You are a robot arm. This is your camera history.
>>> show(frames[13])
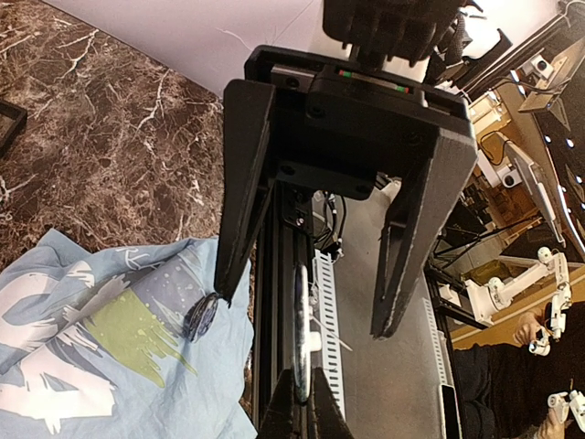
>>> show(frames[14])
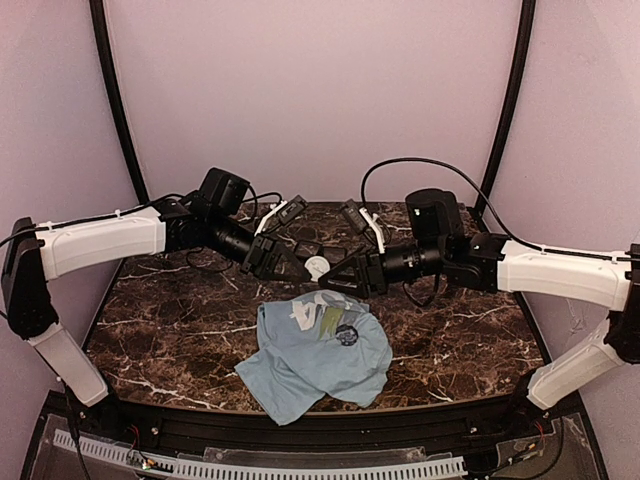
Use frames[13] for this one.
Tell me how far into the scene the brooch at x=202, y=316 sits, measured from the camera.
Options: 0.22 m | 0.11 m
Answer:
0.22 m
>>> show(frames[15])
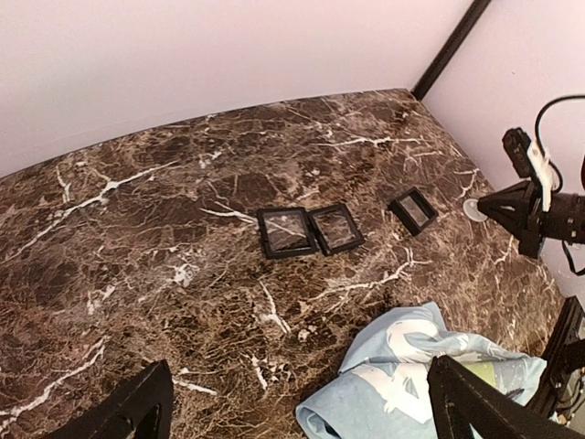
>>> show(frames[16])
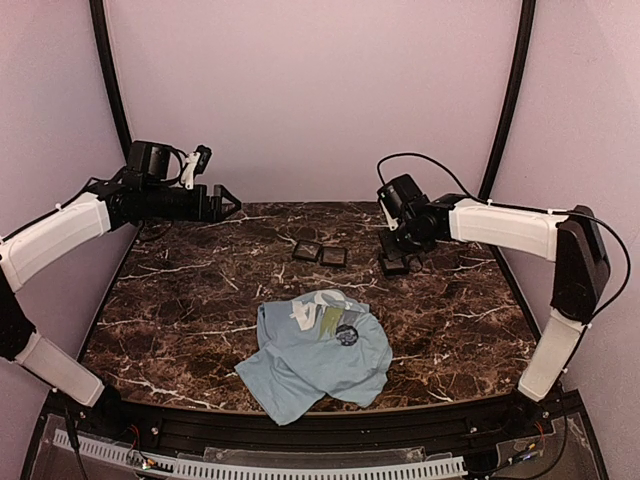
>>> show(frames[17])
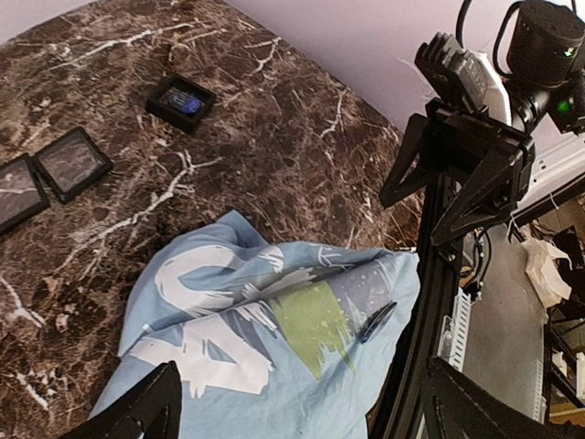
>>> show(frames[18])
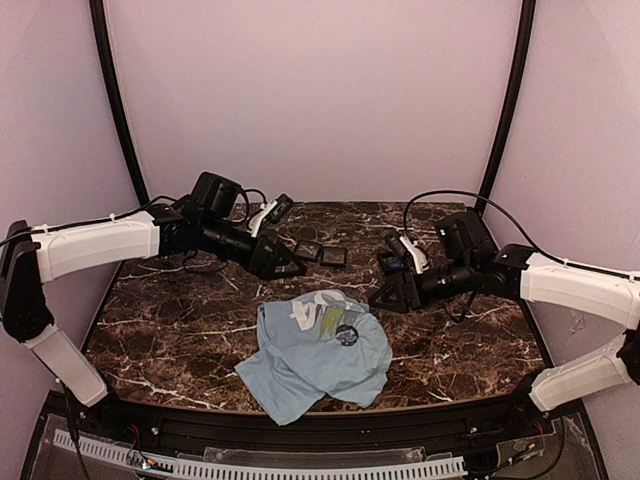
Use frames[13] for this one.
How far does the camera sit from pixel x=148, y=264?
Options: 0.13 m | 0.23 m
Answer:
0.23 m
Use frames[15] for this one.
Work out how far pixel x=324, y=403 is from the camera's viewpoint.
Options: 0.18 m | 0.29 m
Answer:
0.29 m
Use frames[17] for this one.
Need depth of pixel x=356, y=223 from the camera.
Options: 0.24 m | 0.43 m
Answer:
0.43 m
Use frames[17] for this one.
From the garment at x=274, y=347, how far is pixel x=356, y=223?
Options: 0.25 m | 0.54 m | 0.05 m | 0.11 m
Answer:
0.25 m
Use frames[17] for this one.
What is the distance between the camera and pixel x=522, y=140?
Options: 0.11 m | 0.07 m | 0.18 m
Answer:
0.18 m
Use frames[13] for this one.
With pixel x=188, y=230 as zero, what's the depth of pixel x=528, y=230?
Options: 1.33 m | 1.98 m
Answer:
1.98 m
